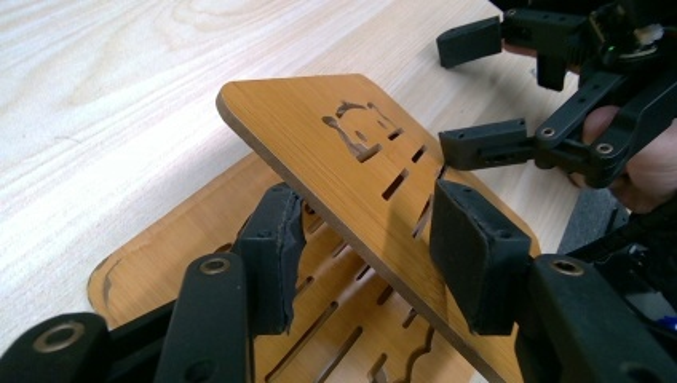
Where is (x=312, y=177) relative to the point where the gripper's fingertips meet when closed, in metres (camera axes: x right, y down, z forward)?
(-0.017, -0.011, -0.022)

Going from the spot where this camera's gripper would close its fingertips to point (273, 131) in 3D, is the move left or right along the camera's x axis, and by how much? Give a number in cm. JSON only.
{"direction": "left", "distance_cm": 2.7}

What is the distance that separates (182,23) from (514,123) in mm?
187

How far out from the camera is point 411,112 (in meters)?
0.22

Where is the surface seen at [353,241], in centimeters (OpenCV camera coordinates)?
(0.4, 1.3, 8.9)

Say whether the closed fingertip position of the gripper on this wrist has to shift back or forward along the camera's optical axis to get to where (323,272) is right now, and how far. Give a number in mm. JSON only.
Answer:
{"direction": "forward", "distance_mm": 42}

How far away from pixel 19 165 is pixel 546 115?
32.0 cm

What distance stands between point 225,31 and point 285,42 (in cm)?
3.5

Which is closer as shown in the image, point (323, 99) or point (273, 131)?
point (273, 131)

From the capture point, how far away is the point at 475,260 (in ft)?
0.26

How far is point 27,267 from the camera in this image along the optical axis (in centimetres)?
13.1

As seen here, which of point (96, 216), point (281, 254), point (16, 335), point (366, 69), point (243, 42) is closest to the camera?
point (281, 254)

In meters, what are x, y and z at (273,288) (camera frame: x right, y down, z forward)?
(-0.014, 0.021, 0.075)

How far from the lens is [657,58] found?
152 millimetres

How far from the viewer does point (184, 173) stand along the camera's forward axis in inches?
6.42

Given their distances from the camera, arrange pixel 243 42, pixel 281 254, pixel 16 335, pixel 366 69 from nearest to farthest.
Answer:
pixel 281 254
pixel 16 335
pixel 243 42
pixel 366 69

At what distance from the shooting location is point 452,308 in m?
0.09

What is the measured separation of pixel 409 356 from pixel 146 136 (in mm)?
158

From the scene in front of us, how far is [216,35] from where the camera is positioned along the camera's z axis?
200mm

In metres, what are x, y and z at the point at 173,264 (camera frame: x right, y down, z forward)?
(-0.067, 0.029, 0.140)

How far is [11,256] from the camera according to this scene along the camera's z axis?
13.1 centimetres

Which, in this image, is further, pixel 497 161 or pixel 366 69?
pixel 366 69

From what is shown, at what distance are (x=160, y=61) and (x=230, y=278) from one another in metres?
0.16

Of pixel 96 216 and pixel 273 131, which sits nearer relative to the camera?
pixel 273 131

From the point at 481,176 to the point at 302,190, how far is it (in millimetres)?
164

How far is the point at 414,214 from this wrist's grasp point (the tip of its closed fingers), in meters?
0.02

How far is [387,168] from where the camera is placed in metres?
0.14
